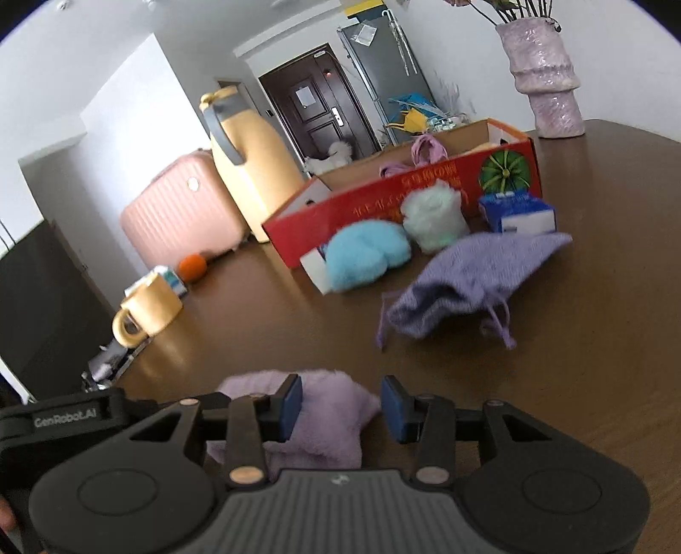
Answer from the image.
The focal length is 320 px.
<question>For this image, determine the depth of the point at (201,126).
(A) 229.2 centimetres
(B) 110.7 centimetres
(C) 474.7 centimetres
(D) 53.4 centimetres</question>
<answer>A</answer>
<question>i need the depth for the point at (535,175)
(A) 14.2 centimetres
(B) 7.8 centimetres
(C) 25.6 centimetres
(D) 46.4 centimetres</question>
<answer>C</answer>
<question>Compute the depth of the point at (372,275) in camera coordinates.
(A) 18.0 centimetres
(B) 27.6 centimetres</question>
<answer>B</answer>
